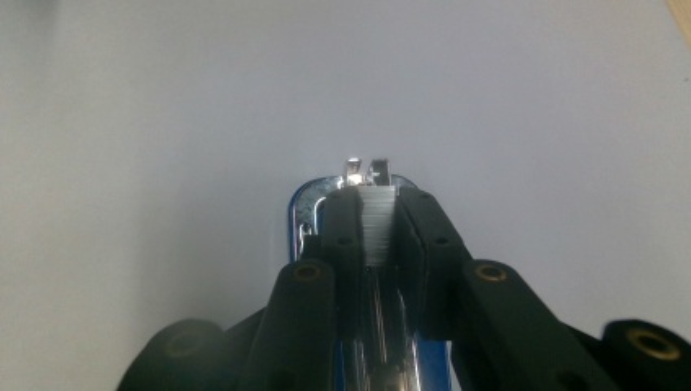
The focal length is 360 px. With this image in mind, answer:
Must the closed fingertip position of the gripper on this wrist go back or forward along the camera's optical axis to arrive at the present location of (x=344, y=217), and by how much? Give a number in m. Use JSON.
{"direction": "back", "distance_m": 0.027}

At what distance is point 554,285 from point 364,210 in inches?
4.10

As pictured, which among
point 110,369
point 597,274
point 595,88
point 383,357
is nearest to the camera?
point 383,357

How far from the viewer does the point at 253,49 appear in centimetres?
17.9

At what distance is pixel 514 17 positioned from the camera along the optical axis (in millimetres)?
197

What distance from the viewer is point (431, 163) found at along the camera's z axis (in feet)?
0.538

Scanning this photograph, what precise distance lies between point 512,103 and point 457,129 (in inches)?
1.36

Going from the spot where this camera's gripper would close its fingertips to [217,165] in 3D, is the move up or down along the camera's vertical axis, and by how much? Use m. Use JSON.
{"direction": "up", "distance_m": 0.020}

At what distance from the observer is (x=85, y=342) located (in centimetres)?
13.1

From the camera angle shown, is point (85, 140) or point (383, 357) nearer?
point (383, 357)

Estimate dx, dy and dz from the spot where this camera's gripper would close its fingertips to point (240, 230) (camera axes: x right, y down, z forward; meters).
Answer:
(-0.053, 0.008, 0.036)

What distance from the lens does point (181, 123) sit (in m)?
0.163

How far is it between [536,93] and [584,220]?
6.8 centimetres

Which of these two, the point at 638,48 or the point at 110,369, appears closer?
the point at 110,369

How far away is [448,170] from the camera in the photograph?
6.43 inches

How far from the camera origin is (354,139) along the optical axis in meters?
0.166

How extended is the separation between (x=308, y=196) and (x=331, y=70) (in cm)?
7.6

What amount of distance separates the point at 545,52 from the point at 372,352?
0.185m

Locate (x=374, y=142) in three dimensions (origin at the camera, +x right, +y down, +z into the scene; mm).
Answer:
(14, -24, 166)

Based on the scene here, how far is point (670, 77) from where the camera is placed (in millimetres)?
189

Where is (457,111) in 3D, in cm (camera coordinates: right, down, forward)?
(5.5, -4.1, 17.4)

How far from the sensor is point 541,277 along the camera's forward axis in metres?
0.149

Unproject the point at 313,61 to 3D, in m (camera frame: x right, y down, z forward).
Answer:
(-0.016, -0.068, 0.179)

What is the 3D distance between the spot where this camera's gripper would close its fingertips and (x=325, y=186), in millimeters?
32

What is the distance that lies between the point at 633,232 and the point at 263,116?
177mm

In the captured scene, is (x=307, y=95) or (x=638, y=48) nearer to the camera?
(x=307, y=95)

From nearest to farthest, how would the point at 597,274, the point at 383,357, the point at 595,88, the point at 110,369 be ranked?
the point at 383,357 → the point at 110,369 → the point at 597,274 → the point at 595,88
